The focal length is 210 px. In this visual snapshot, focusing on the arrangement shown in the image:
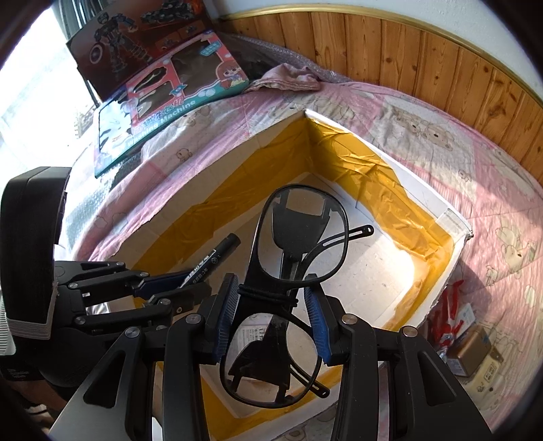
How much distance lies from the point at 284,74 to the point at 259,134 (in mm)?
367

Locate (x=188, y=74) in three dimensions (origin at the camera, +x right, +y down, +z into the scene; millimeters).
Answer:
(-215, -401, 422)

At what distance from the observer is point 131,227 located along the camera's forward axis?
0.353 metres

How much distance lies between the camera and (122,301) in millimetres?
173

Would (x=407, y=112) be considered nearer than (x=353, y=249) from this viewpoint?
No

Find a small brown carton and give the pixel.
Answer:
(470, 349)

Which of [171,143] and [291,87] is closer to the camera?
[171,143]

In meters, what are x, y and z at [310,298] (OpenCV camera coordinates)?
(0.021, 0.037, 0.099)

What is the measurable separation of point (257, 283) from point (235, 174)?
161 millimetres

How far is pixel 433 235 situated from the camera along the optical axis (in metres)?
0.165

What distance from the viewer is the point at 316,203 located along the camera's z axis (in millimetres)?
120

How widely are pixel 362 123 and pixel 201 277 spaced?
0.399 m

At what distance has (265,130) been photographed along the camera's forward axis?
0.697 feet

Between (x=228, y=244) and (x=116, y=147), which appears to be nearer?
(x=228, y=244)

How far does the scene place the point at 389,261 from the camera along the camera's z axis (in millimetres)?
234

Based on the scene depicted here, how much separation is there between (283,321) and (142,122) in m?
0.559

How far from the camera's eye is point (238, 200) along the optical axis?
0.263 m

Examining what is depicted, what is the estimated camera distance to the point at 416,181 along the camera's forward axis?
15.1 centimetres

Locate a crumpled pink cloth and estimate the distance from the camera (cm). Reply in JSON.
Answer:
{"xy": [288, 80], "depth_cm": 41.5}
